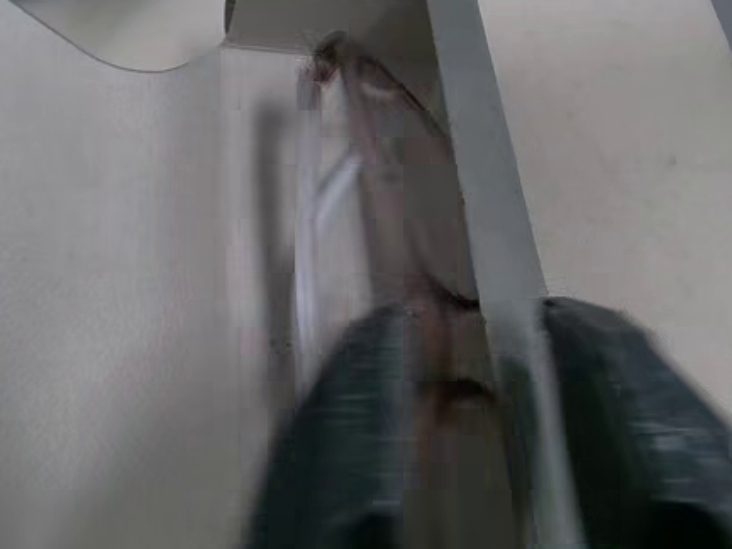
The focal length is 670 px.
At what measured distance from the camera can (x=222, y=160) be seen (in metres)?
0.145

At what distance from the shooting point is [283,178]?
0.143 metres

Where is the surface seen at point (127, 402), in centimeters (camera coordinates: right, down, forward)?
(-4.0, 2.1, 11.5)

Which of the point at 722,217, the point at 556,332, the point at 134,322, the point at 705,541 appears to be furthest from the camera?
the point at 722,217

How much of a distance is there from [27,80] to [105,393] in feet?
0.219

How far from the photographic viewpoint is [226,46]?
0.155m

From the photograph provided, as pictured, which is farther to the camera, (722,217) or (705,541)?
(722,217)

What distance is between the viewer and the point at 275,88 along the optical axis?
0.493ft

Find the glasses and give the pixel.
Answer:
(370, 161)

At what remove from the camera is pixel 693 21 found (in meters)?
0.179

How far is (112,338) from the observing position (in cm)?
11.8

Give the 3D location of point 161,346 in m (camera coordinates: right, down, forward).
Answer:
(-0.037, 0.013, 0.126)

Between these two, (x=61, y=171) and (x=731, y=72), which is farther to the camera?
(x=731, y=72)

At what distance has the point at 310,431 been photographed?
7.4cm

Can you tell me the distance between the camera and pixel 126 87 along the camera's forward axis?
15.0 cm

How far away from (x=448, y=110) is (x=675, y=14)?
0.102m

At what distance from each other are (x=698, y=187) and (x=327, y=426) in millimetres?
126

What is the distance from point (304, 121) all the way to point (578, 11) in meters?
0.089
